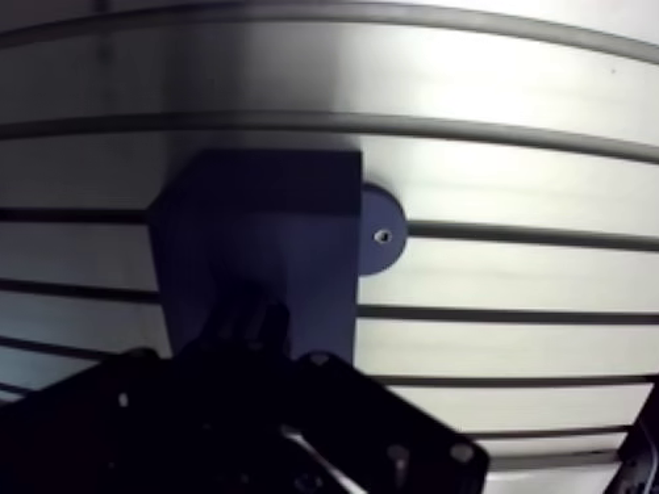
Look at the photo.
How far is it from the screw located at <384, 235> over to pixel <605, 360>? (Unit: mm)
169 mm
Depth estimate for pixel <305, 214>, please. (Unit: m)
0.164 m
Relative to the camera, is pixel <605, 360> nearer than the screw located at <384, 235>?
nope
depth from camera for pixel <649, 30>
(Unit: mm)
182 mm
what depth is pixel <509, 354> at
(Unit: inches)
10.8 in
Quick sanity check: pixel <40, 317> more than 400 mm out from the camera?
nope
